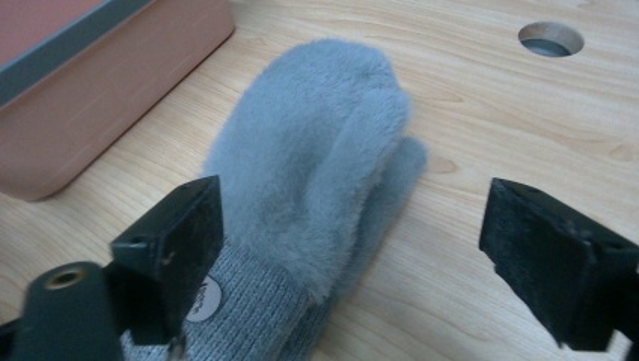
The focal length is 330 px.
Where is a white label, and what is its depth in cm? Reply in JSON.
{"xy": [210, 294], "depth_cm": 15.7}
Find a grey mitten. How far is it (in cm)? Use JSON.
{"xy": [306, 142], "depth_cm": 18.1}
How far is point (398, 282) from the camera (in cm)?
18.4
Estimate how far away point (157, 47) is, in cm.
26.1
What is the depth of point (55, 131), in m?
0.219
